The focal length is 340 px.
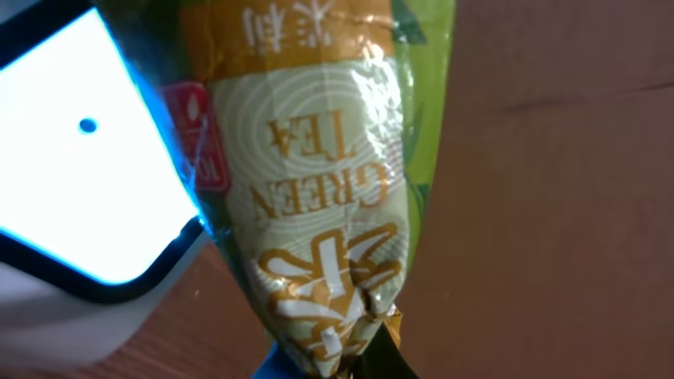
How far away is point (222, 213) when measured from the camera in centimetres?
5.9

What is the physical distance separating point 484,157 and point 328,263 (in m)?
0.161

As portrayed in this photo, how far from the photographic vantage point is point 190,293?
19.4 cm

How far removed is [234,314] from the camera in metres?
0.223

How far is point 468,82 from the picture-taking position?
0.166m

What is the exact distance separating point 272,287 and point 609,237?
0.238 meters

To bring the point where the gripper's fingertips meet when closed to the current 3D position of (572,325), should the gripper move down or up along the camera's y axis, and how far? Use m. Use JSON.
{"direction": "down", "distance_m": 0.086}

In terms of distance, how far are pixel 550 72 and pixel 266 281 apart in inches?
6.21

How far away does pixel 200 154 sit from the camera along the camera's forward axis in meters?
0.056

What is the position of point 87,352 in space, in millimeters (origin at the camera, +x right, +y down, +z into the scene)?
(-107, 72, 148)

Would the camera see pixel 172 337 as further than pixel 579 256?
No

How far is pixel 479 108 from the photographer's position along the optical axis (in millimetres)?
174

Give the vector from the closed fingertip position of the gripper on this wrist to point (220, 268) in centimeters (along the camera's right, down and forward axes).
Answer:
(-7.1, 1.6, 11.9)

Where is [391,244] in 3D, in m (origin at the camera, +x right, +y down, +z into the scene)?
(0.011, 0.011, 0.064)

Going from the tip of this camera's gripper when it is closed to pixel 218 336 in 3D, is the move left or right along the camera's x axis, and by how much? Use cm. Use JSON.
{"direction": "left", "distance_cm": 7.1}

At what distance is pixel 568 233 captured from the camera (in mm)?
219

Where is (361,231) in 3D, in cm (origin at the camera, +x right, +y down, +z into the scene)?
(0.5, 0.8, 6.2)

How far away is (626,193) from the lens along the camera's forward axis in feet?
0.611

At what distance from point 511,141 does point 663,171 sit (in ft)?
0.245

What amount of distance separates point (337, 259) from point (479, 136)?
0.152 m

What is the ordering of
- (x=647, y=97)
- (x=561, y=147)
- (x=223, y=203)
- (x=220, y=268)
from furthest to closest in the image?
(x=220, y=268)
(x=561, y=147)
(x=647, y=97)
(x=223, y=203)

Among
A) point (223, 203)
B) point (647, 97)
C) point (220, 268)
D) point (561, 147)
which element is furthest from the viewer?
point (220, 268)

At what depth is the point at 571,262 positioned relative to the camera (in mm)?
238

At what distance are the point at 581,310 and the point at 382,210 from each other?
0.994 feet

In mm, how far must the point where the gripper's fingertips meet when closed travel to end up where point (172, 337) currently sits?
132

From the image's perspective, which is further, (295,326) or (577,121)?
(577,121)
